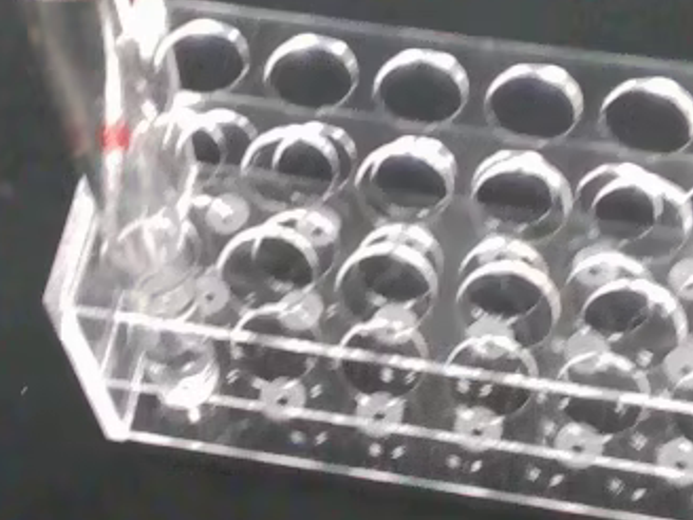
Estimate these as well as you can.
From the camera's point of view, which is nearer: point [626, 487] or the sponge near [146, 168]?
I can't tell, because I don't see any sponge.
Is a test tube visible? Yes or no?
Yes
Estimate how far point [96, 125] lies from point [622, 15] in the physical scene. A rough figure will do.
About 21 cm, straight-line.
